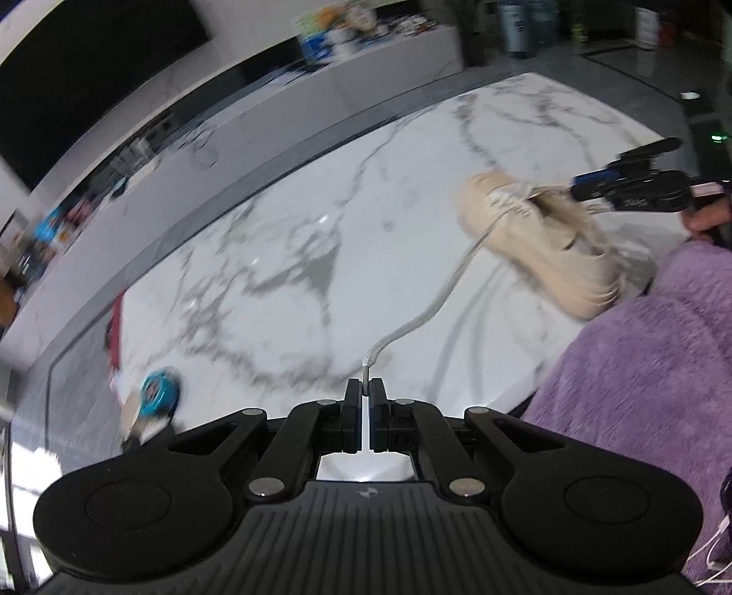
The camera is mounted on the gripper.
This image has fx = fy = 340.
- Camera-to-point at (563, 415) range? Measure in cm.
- 23 centimeters
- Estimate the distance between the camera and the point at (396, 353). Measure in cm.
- 39 centimeters
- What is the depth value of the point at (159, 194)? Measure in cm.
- 136 centimeters
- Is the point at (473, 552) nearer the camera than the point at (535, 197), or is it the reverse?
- the point at (473, 552)
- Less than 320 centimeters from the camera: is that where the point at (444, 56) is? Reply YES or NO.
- YES
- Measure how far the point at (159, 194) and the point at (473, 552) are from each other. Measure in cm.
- 175 centimeters
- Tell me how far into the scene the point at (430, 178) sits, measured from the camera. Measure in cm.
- 54 centimeters
